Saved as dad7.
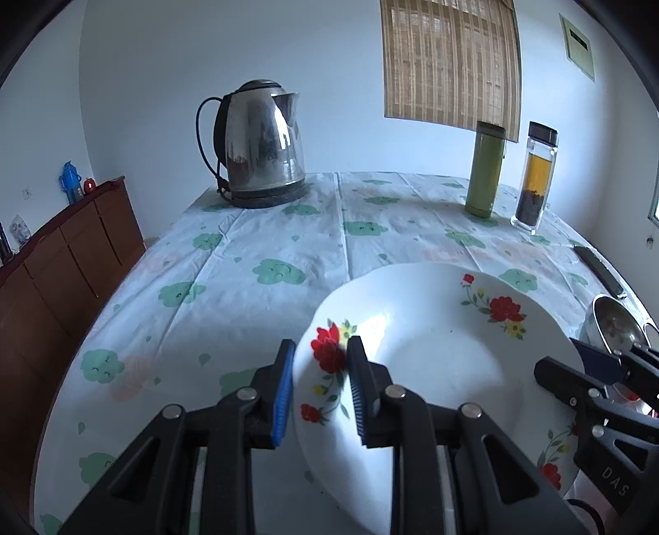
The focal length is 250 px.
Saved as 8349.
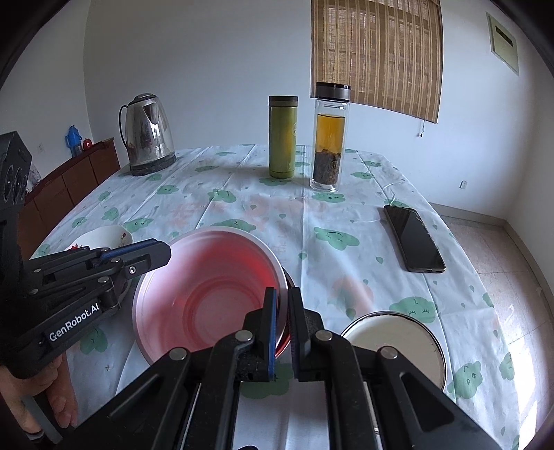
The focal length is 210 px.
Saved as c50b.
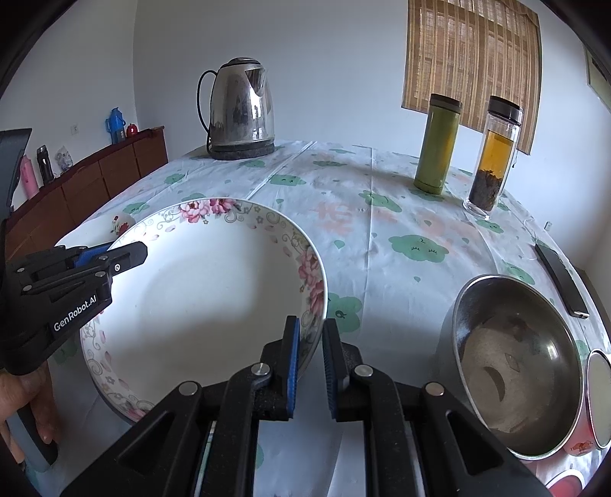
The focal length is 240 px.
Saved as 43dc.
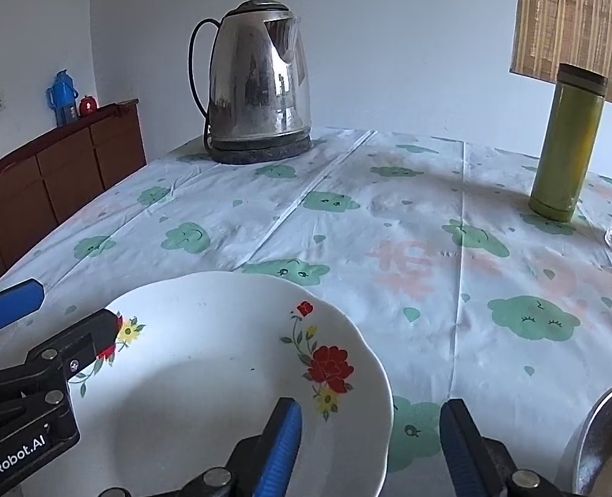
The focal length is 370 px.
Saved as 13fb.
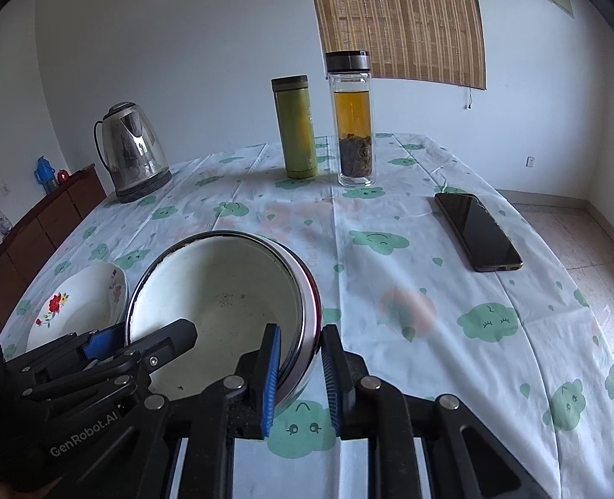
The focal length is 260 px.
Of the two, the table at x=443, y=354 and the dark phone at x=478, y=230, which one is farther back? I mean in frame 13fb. The dark phone sits farther back.
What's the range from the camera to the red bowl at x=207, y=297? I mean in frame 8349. It's about 177 mm away.
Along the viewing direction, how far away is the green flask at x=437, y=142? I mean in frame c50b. The depth is 322 mm.
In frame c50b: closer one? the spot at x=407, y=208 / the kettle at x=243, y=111 The spot at x=407, y=208, it seems.
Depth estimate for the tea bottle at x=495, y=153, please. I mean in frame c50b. 261 mm or so.
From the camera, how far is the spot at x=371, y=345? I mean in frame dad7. Its depth is about 139 mm.
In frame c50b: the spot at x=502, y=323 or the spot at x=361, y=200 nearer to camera Should be the spot at x=502, y=323.
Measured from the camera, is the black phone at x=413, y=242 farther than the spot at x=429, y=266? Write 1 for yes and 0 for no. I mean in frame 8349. 1
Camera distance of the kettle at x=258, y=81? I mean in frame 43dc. About 488 mm from the camera.
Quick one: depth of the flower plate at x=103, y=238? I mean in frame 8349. Roughly 255 mm from the viewpoint.
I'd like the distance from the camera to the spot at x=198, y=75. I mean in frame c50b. About 1343 mm from the camera.
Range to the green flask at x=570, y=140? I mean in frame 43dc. The green flask at x=570, y=140 sits about 313 mm away.
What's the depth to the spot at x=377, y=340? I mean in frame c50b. 158 mm, roughly.
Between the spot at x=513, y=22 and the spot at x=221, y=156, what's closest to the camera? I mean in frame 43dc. The spot at x=221, y=156 is nearer.
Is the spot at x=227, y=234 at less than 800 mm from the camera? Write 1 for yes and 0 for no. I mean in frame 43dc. 1
